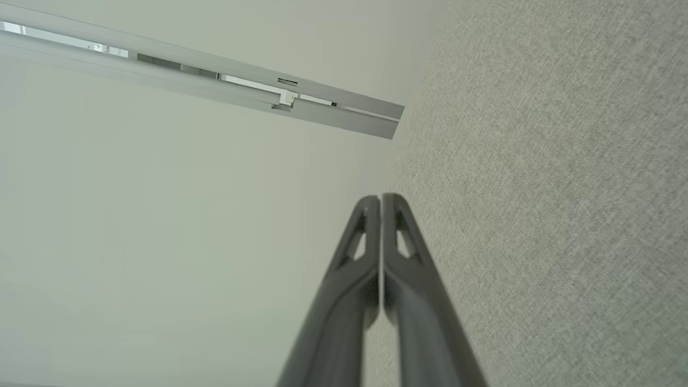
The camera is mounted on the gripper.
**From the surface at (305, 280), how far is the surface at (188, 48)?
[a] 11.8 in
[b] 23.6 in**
b

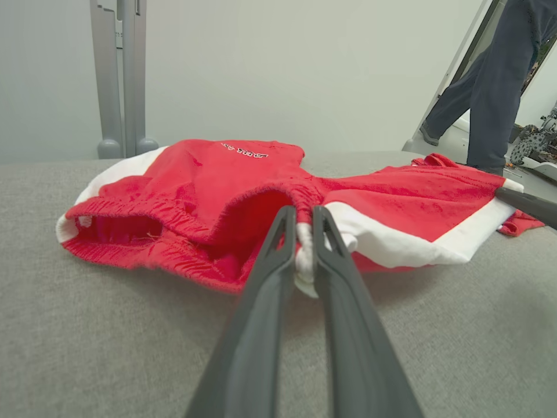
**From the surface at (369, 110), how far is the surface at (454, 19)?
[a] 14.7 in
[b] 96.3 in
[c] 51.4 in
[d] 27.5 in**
a

